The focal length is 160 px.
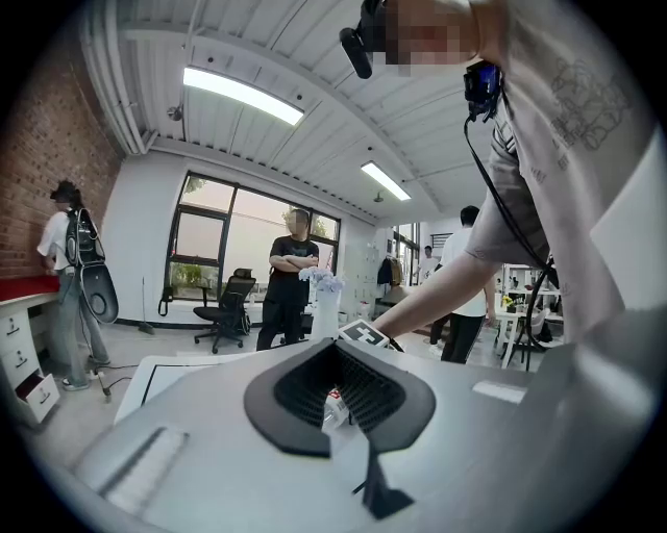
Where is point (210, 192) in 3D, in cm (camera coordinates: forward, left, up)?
(228.8, 221.0, 127.0)

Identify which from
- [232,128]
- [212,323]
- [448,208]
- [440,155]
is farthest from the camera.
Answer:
[448,208]

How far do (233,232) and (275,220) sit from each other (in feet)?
2.940

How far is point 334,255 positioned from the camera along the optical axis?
4.198 meters

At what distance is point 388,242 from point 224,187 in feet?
16.556

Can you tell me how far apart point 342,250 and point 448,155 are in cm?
306.9

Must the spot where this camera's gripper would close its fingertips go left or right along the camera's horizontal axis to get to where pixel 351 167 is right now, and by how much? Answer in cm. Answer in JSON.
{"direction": "right", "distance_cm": 33.7}

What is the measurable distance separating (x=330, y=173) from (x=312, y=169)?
35.6 centimetres

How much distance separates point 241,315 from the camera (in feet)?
6.654

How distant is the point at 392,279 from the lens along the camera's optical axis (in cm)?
482.7

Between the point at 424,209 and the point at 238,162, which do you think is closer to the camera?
the point at 238,162

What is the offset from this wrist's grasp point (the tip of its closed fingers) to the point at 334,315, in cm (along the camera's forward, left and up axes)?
(38.8, 0.1, -12.5)

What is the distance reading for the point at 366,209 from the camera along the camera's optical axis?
422.4cm

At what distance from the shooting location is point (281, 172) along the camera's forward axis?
2728mm

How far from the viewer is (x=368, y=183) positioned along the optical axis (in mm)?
2924

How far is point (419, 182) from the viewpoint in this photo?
91.88 inches

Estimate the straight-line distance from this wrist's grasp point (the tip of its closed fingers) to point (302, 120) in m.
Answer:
2.351

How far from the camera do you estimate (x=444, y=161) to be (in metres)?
1.886

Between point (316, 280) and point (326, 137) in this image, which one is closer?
point (316, 280)

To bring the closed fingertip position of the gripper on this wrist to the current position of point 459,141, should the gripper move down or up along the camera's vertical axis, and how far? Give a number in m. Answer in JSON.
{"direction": "up", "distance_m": 1.654}

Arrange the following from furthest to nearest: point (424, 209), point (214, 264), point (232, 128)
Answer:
point (424, 209) → point (214, 264) → point (232, 128)

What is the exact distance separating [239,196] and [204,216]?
29.35 inches

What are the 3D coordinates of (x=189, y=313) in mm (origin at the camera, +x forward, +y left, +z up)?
(1889, 2235, -820)

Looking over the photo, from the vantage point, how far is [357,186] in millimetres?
3086

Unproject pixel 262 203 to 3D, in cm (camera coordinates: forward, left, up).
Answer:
(295.0, 142.5, 119.7)

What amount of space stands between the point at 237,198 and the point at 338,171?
197.2 centimetres

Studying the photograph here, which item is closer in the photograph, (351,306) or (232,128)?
(232,128)
